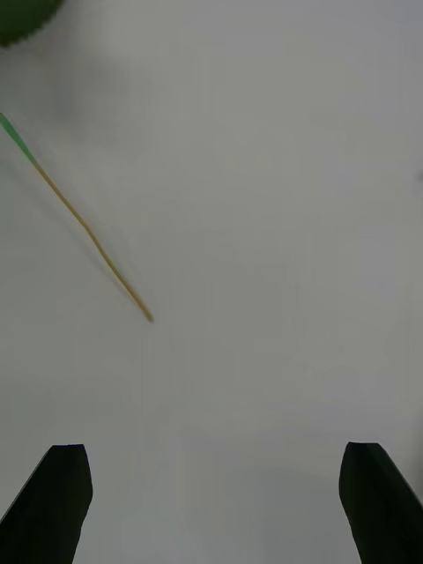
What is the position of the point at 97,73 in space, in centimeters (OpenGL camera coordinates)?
(-7.6, 14.6, -23.8)

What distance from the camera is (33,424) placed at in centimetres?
27.2

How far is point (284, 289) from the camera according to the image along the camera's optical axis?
10.34 inches

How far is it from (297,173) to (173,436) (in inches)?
8.84

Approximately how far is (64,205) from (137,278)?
0.244 feet

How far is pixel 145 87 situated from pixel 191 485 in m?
0.307

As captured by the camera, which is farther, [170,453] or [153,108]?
[170,453]

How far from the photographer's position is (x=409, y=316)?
0.268 m

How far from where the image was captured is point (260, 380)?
272 mm

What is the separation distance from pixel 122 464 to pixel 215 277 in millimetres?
170

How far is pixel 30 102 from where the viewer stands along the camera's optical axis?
240 millimetres

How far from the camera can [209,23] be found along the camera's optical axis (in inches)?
9.29

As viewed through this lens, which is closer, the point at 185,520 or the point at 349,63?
the point at 349,63

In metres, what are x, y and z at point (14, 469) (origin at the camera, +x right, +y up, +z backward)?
(-0.155, -0.150, -0.276)

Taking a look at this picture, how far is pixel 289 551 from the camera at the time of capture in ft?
0.964

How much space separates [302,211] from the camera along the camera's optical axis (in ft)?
0.837

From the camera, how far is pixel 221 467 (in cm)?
28.1

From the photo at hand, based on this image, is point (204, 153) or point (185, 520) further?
point (185, 520)

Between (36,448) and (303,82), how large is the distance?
344 mm

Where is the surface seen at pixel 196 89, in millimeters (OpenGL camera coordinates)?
(-7, 136, -242)

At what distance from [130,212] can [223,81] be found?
113 mm
